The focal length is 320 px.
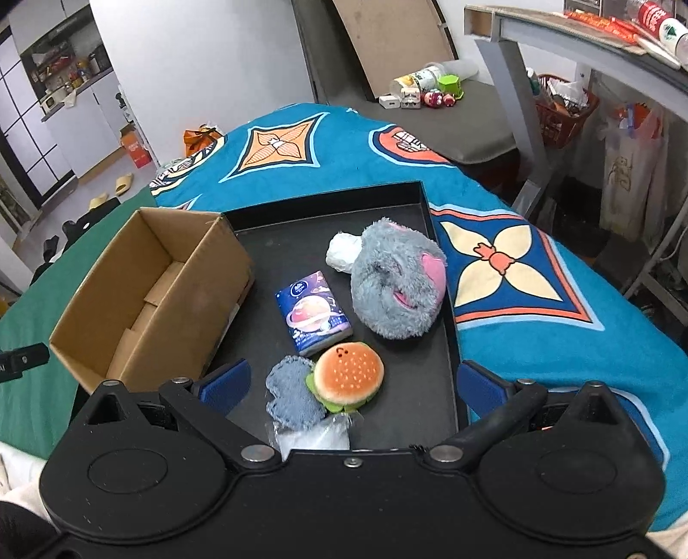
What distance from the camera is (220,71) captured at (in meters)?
1.186

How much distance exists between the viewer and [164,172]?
0.578m

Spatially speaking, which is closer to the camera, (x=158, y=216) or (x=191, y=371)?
(x=191, y=371)

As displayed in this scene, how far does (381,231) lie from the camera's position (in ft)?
0.820

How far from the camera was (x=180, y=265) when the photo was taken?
14.45 inches

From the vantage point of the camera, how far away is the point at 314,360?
277mm

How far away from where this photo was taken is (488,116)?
563 millimetres

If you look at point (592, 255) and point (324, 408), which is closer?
point (324, 408)

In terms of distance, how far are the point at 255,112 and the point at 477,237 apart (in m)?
1.516

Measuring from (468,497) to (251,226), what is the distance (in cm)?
39.6

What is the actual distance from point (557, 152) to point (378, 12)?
0.556 metres

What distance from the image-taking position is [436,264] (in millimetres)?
244

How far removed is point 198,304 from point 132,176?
199.2cm

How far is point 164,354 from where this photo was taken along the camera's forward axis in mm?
219

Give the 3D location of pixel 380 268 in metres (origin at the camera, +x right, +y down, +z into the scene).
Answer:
(0.021, -0.011, 0.247)

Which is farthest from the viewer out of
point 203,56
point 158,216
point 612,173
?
point 203,56

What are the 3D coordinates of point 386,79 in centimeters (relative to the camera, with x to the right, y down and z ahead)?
(7.9, -48.7, 65.5)

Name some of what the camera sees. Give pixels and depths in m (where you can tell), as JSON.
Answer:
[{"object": "burger toy", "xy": [348, 376], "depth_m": 0.232}, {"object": "tray", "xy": [327, 198], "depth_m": 0.363}, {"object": "tissue pack", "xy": [314, 312], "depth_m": 0.282}, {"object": "clear bag", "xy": [314, 434]}, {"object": "grey plush", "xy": [398, 284], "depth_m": 0.236}, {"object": "white wad", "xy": [342, 254], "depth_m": 0.307}]
